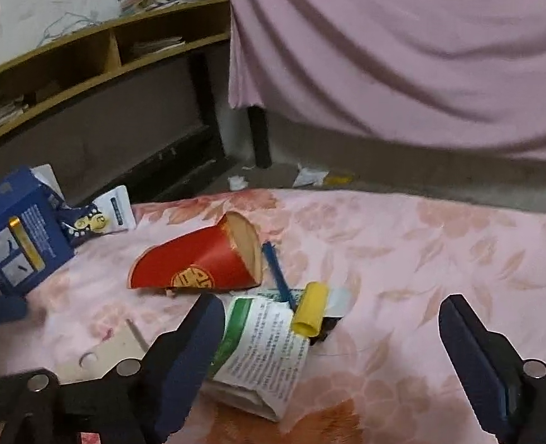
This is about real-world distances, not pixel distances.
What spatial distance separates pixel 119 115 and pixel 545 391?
4.436 feet

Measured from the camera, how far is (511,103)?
2.246 ft

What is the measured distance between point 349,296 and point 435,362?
0.233ft

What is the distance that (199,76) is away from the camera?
4.484 feet

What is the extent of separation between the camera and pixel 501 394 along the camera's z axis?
5.8 cm

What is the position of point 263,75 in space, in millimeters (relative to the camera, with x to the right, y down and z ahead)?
(-42, -479, 1058)

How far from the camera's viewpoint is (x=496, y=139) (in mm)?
750

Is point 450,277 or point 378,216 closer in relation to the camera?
point 450,277

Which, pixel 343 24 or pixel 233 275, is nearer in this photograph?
pixel 233 275

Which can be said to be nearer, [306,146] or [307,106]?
[307,106]

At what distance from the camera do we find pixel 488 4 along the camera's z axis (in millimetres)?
604

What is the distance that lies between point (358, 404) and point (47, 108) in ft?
2.783

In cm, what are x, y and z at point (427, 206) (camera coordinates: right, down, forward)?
(11.7, -1.1, 24.2)

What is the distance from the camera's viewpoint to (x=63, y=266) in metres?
0.261

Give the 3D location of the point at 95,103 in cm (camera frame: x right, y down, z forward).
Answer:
(-65.4, -40.6, 106.2)

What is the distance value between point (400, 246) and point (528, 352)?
11.4 cm

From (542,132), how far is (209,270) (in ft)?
2.920

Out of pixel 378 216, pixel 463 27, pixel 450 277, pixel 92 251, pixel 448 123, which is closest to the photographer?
pixel 450 277

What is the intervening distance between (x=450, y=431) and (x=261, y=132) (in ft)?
4.293

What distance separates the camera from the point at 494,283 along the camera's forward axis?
0.176 meters

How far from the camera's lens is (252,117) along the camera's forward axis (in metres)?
1.304

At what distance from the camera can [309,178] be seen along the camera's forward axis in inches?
50.33

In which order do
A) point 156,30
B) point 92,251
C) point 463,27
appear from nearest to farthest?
point 92,251, point 463,27, point 156,30
